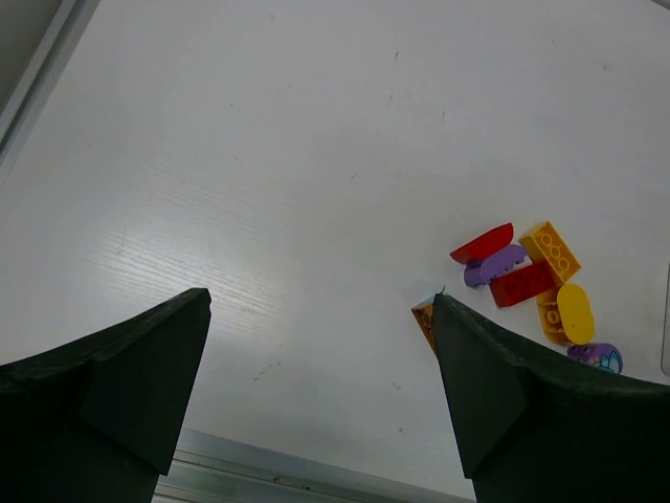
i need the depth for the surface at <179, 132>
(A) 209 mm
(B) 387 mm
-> (B) 387 mm
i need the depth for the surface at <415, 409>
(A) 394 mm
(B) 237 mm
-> (A) 394 mm
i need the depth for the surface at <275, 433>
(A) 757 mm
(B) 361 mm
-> (B) 361 mm
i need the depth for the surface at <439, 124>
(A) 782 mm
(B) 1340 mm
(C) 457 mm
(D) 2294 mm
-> (C) 457 mm
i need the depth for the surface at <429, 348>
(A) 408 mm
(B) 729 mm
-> (A) 408 mm
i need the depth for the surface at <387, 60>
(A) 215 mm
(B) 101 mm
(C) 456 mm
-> (C) 456 mm
